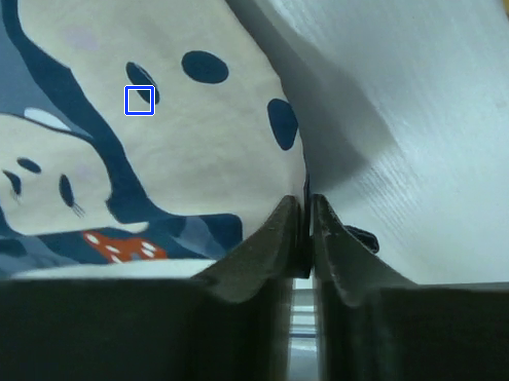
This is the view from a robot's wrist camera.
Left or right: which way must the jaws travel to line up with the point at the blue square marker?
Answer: left
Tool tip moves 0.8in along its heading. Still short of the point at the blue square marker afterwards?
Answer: yes
